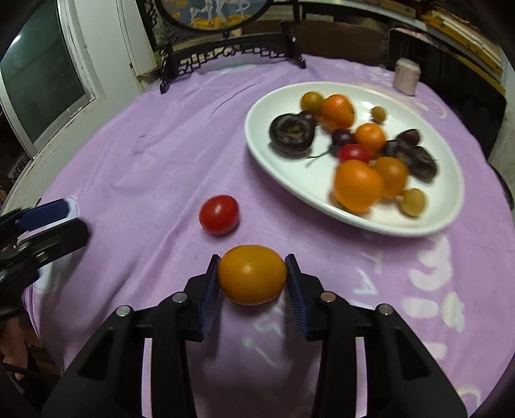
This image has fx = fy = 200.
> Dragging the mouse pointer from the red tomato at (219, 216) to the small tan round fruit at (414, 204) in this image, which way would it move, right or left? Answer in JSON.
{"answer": "right"}
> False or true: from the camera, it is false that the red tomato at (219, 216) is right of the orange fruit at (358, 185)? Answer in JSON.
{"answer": "true"}
